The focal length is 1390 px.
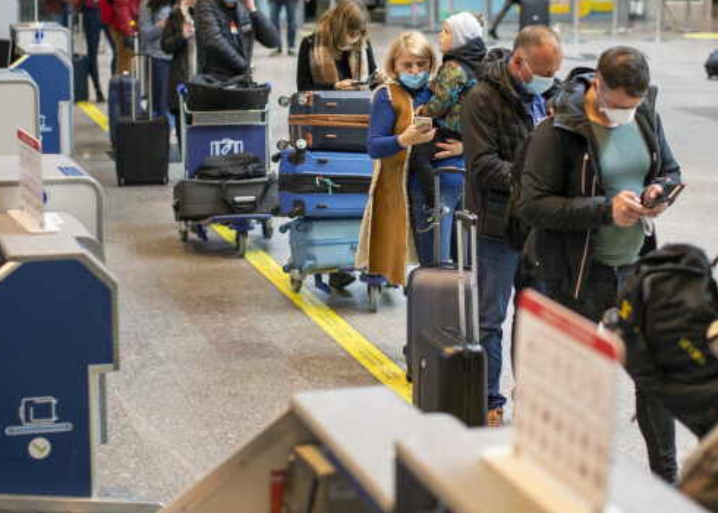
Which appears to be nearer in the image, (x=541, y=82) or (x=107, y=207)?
(x=541, y=82)

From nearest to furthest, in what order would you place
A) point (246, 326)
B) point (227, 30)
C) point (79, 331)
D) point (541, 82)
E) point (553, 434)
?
point (553, 434)
point (79, 331)
point (541, 82)
point (246, 326)
point (227, 30)

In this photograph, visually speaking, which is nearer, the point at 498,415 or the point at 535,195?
the point at 535,195

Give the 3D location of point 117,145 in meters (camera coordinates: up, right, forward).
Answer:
(0.93, -2.03, 11.68)

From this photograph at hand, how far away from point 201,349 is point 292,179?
1274 millimetres

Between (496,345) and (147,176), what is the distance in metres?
6.41

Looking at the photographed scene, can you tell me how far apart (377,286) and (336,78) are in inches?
58.2

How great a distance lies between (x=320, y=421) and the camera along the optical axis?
2780mm

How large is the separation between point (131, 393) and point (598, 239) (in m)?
2.67

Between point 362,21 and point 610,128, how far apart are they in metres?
3.93

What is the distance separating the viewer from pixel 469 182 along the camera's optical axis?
236 inches

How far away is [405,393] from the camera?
678 centimetres

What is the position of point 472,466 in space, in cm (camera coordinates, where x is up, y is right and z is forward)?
(-36, 19, 238)

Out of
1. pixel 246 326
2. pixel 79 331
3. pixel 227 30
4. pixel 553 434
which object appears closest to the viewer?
pixel 553 434

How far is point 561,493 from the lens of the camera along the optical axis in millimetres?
2266

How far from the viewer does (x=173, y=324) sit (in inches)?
310

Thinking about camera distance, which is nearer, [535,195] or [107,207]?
[535,195]

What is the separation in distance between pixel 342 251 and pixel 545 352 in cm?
595

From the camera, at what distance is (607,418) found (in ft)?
6.98

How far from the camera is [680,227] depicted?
10024 millimetres

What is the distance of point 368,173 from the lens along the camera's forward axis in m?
8.14

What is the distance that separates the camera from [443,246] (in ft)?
22.6

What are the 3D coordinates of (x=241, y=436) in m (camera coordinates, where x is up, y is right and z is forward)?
(-0.79, -0.52, 6.13)
